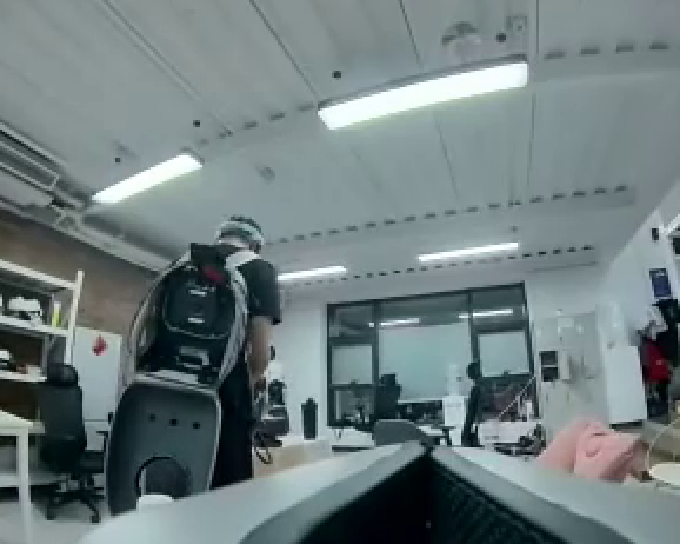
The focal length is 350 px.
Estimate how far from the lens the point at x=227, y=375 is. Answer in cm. About 116.4 centimeters from the camera.
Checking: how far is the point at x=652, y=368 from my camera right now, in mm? The depth is 3465 millimeters.
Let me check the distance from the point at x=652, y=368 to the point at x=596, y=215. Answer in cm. Straight line: 235.8 centimeters.
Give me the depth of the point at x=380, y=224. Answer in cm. About 409.1 centimeters.
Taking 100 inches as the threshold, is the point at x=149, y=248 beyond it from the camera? yep
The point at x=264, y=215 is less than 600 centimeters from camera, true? yep
